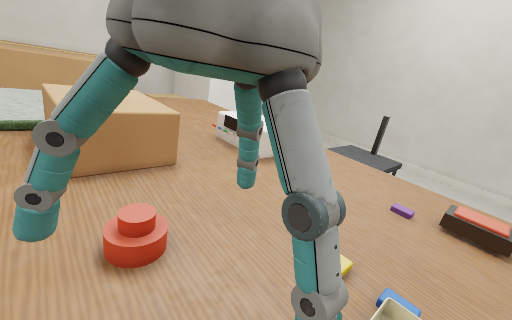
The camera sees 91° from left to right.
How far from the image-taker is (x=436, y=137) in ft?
13.254

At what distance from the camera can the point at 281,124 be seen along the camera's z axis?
0.110 metres

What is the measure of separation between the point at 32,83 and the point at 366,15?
5.053 metres

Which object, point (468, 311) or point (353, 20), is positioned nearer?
point (468, 311)

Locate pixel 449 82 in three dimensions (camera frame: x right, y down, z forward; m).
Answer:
(2.958, -1.185, 3.846)

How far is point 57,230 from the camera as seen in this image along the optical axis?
53.3cm

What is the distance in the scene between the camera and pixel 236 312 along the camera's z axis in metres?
0.432

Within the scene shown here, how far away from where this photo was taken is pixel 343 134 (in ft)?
16.965

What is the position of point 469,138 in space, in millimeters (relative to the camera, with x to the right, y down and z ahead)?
(3181, -320, 3749)

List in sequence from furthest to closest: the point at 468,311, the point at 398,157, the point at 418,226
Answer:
the point at 398,157
the point at 418,226
the point at 468,311

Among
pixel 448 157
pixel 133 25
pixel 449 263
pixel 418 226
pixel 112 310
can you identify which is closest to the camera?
pixel 133 25

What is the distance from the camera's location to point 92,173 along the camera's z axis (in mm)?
759

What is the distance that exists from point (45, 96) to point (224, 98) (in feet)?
9.163

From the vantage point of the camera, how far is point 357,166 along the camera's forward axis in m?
1.363

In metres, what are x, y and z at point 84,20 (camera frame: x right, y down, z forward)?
(-2.164, -1.760, 3.174)

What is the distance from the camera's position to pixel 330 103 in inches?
208.81

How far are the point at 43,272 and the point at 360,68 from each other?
530.5 centimetres

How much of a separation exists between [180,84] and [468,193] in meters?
4.665

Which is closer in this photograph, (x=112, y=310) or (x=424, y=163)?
(x=112, y=310)

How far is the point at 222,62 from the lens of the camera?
113 millimetres

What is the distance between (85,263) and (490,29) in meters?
5.049

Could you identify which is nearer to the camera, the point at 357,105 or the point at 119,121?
the point at 119,121

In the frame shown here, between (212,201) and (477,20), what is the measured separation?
477.0cm
